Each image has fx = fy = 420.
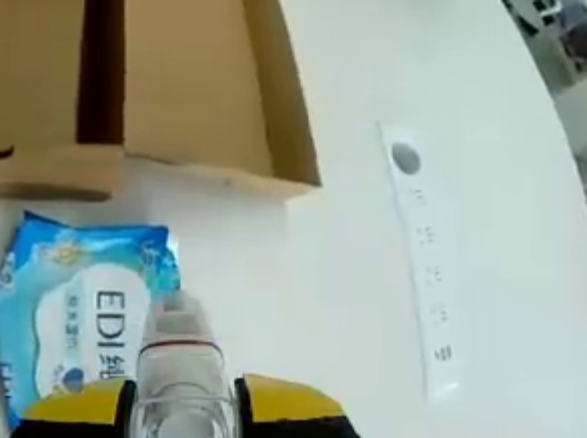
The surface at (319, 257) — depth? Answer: 366 mm
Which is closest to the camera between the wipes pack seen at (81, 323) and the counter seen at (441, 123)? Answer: The wipes pack
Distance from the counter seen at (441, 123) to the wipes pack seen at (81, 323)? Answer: 478 mm
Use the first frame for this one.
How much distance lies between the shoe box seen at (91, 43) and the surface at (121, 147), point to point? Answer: 168 mm
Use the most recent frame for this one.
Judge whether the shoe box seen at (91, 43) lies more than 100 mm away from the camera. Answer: Yes
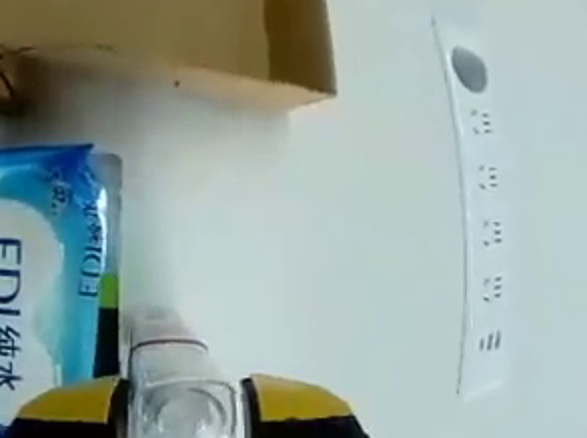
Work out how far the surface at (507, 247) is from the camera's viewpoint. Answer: 315 mm
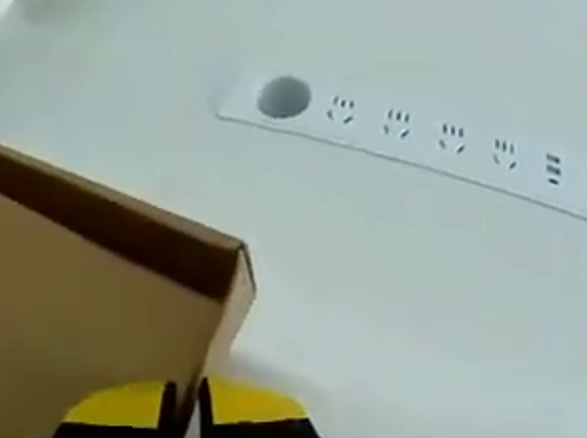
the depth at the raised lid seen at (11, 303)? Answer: 151 mm
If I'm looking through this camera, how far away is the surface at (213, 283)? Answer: 145 mm
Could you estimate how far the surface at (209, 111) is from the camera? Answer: 311 mm
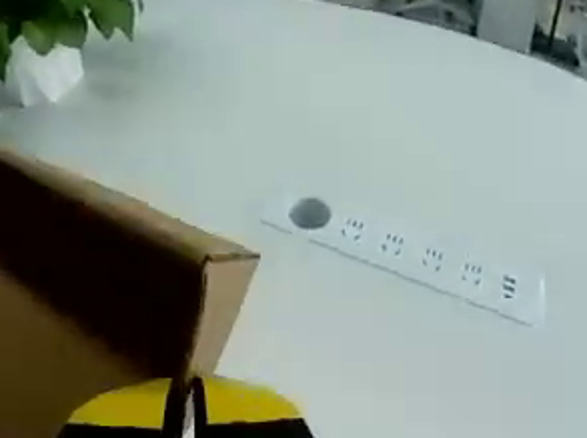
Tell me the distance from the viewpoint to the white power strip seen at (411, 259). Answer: 387 mm
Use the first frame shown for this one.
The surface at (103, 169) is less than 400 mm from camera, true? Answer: Yes
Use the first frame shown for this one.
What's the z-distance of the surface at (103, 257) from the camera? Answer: 244 mm
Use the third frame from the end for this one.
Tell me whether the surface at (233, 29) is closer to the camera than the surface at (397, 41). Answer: Yes
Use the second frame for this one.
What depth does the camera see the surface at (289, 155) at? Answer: 246 mm
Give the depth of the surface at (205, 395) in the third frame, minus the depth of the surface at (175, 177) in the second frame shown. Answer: -117 mm
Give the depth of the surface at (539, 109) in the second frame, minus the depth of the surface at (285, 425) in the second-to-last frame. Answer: 262 mm
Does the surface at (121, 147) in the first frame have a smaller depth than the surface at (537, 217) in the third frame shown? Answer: Yes
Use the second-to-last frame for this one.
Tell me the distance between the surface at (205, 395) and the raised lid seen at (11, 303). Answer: 110 mm
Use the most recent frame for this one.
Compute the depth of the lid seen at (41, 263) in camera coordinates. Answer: 161 mm
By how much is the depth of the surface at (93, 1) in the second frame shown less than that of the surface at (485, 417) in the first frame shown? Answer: 284 mm
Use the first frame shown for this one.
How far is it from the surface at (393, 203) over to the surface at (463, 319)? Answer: 156 mm
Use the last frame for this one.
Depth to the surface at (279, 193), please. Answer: 436 mm
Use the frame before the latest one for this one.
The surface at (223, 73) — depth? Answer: 330 mm
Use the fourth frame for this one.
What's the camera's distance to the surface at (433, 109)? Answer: 561 mm
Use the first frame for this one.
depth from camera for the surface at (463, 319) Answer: 441 mm
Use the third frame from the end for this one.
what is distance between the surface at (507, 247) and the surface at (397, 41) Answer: 181 mm
